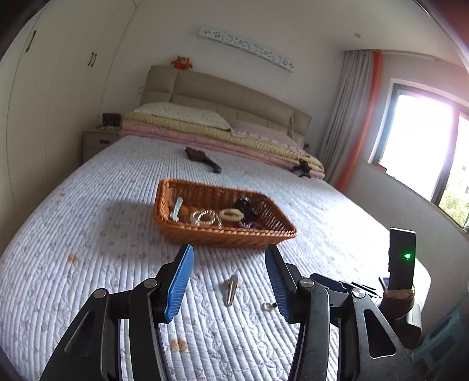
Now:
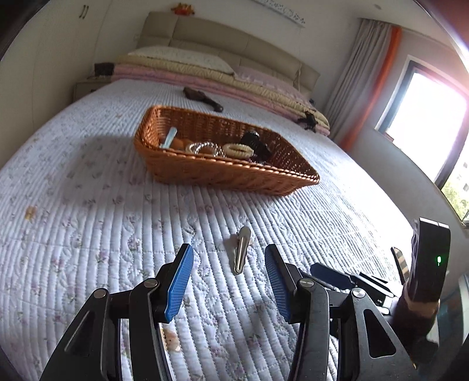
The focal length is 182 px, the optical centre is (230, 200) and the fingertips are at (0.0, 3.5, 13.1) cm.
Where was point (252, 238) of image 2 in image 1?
[239, 282]
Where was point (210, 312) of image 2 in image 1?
[209, 329]
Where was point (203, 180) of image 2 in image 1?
[204, 241]
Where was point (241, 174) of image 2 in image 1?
[232, 237]
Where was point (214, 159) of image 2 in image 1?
[210, 229]
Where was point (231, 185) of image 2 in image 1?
[225, 244]
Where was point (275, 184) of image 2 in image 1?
[260, 241]
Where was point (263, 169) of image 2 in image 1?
[247, 233]
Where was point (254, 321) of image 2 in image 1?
[240, 336]
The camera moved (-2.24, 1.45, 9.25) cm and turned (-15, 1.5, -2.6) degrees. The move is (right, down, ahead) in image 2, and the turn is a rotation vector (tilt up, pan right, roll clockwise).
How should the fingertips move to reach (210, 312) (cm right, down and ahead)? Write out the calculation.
Same point in image 1: (209, 329)
Lens distortion: too large to triangulate
Depth by eye ~ 13.5 cm
Right of the camera ~ -1.7 cm
Down from the camera ~ 9.7 cm
Offset = (right, down, depth) - fingertips = (-1.7, 9.7, 13.5) - (0.0, 3.5, 13.1) = (-1.7, 6.2, 0.4) cm
Between the fingers? no
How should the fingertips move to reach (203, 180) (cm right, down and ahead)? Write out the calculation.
Same point in image 1: (204, 241)
Lens distortion: too large to triangulate
Depth by eye ~ 23.9 cm
Right of the camera = (x - centre x) * depth / focal length = (203 - 230) * 23.9 / 182 = -3.5 cm
Down from the camera = (y - centre y) * depth / focal length = (180 - 200) * 23.9 / 182 = -2.6 cm
Offset = (right, down, depth) - fingertips = (-3.5, -2.6, 23.9) - (0.0, 3.5, 13.1) = (-3.5, -6.1, 10.8) cm
Between the fingers? no
